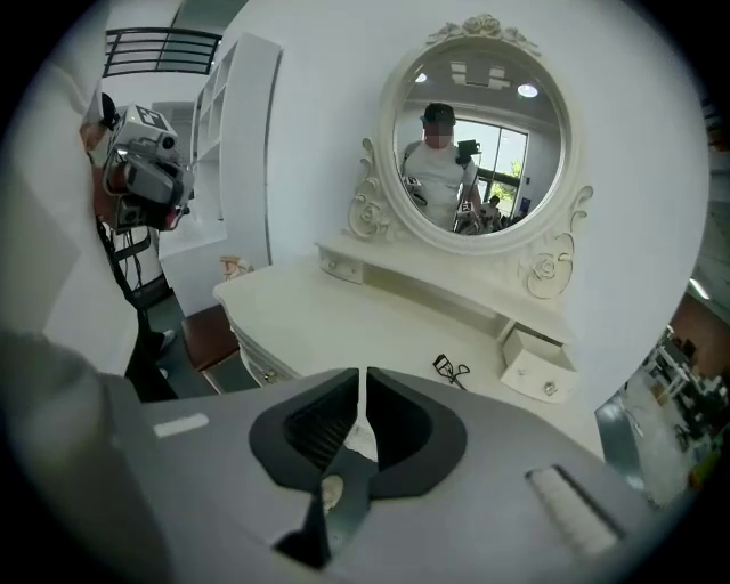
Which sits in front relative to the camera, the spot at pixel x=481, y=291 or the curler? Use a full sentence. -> Looking at the spot at pixel x=481, y=291 and the curler, the camera sits closer to the curler.
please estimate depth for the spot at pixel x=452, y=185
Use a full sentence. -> The spot at pixel x=452, y=185 has a depth from the camera of 40.4 centimetres.
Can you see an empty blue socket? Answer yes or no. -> no
